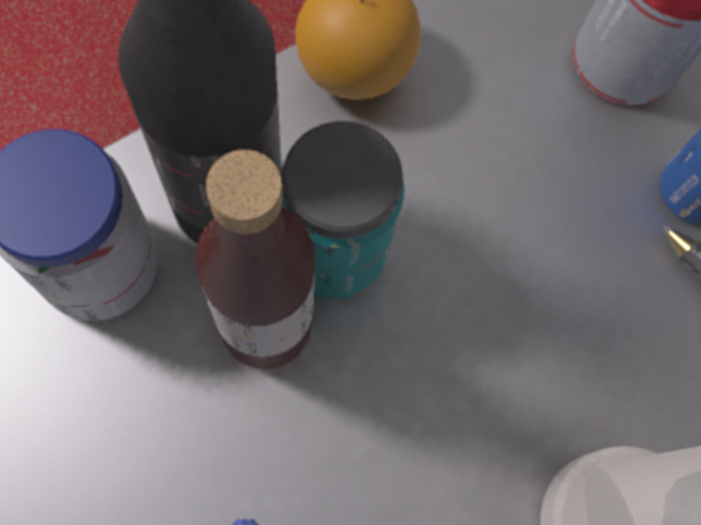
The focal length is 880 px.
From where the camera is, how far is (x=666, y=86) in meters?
0.61

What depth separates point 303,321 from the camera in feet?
1.62

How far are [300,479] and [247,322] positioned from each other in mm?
143

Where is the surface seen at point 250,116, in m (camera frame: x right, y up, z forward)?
(-0.049, 0.070, 0.424)

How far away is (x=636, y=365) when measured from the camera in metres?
0.58

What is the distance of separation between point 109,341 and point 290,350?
0.12m

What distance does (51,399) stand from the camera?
1.797ft

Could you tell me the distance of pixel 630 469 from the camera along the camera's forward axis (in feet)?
1.43

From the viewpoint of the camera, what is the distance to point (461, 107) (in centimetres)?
62.7

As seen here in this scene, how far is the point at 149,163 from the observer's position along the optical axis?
0.60 meters

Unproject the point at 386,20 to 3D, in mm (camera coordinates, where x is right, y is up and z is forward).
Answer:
(22, 152, 560)

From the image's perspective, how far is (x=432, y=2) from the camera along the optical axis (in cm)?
65.2

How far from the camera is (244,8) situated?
0.39 metres

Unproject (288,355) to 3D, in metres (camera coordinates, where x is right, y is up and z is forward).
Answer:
(-0.038, -0.057, 0.542)
